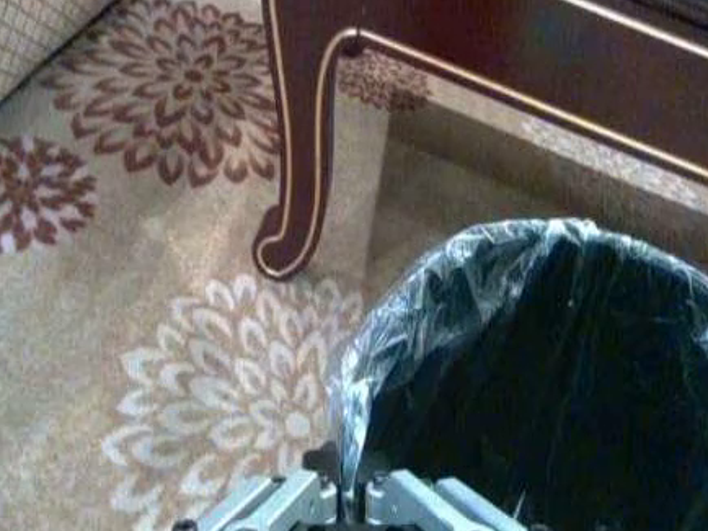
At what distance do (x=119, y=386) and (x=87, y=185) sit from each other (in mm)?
313

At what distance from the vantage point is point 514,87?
62.9cm

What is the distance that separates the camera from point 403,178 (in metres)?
1.079

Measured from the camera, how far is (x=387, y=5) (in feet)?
1.989

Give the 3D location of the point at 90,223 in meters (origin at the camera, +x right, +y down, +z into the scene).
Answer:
(-0.399, -0.049, 0.775)

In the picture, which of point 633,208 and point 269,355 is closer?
point 269,355

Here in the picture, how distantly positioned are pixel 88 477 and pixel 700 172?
74.3 centimetres

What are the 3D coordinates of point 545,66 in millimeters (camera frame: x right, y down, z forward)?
(214, -168, 614)

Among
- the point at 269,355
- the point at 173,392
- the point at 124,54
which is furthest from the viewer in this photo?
the point at 124,54

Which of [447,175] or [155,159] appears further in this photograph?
[447,175]

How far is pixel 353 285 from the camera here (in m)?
0.855

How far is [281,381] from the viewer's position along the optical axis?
2.314ft

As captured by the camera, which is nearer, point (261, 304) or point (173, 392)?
point (173, 392)

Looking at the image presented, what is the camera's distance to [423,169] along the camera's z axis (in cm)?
112.3

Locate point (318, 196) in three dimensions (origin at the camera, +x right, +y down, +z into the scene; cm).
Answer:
(-5.0, -7.2, 73.6)

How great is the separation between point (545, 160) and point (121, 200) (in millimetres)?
956

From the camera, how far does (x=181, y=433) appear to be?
61.8 cm

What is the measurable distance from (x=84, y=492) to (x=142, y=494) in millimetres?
61

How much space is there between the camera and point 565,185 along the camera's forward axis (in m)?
1.251

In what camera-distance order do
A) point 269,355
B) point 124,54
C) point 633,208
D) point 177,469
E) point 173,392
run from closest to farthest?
point 177,469
point 173,392
point 269,355
point 124,54
point 633,208

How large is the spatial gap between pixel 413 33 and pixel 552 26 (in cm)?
14.9

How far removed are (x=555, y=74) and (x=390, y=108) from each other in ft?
2.139

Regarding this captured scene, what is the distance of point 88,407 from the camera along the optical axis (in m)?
0.602
